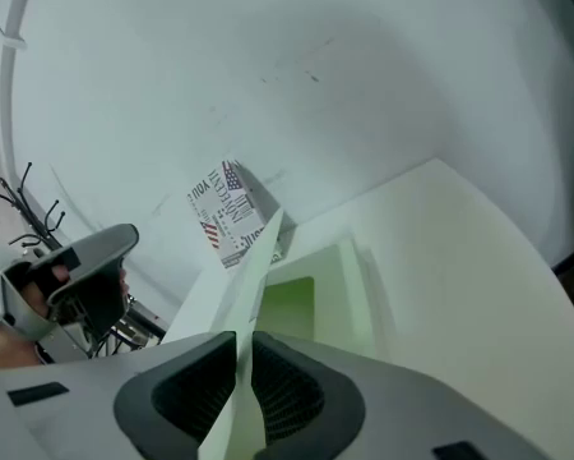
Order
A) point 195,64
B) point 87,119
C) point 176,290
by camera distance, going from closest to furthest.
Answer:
1. point 195,64
2. point 87,119
3. point 176,290

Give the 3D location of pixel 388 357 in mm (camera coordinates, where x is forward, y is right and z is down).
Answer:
(205, 130, 150)

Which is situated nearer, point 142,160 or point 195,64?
point 195,64

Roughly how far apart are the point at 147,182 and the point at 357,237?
59.8 cm

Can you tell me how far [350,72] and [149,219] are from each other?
716 millimetres

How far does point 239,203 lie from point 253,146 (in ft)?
0.437

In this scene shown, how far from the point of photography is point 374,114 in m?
0.344

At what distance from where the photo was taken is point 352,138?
0.377 m

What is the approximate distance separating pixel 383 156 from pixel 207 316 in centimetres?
58.1

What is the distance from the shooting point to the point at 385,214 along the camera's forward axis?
1.180ft

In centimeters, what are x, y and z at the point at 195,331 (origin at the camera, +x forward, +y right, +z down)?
(45.8, -24.6, 28.8)

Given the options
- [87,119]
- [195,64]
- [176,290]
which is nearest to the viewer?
[195,64]

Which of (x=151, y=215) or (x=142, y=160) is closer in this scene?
(x=142, y=160)

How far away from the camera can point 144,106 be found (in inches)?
14.19

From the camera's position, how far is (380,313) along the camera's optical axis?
249mm

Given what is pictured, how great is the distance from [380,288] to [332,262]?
0.099 metres

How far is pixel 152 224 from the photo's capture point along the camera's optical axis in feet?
1.943

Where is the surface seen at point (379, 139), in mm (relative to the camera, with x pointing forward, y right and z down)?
(370, 191, -179)

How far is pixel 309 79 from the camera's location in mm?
323

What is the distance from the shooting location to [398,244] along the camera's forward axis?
0.994 feet

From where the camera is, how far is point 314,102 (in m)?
0.347

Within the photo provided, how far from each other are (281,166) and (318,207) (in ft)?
0.431

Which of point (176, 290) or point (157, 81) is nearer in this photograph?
point (157, 81)
